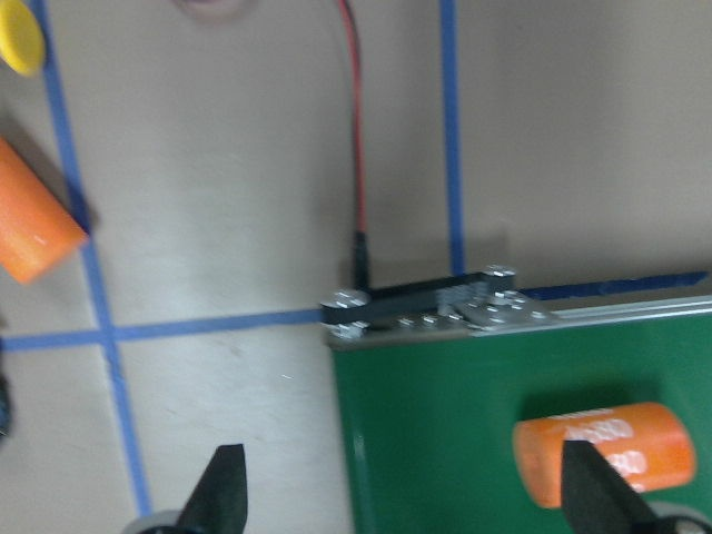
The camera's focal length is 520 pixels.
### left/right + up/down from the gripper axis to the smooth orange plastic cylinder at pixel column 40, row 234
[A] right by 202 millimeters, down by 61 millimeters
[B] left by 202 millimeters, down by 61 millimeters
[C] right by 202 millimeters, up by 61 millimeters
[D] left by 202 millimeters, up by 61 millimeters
[D] left by 202 millimeters, up by 61 millimeters

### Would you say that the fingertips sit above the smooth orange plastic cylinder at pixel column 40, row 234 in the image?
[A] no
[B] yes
[A] no

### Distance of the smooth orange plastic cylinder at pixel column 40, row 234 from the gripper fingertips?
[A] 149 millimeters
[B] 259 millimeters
[B] 259 millimeters

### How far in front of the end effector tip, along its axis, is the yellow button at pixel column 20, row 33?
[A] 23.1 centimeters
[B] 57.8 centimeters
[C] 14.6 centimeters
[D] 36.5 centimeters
[C] 14.6 centimeters

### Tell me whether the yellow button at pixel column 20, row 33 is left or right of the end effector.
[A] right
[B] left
[B] left

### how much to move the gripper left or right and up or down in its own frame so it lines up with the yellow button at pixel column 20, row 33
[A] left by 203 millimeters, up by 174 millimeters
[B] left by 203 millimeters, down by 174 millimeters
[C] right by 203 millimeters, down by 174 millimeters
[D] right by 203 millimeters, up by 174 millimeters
[A] left by 203 millimeters, up by 174 millimeters

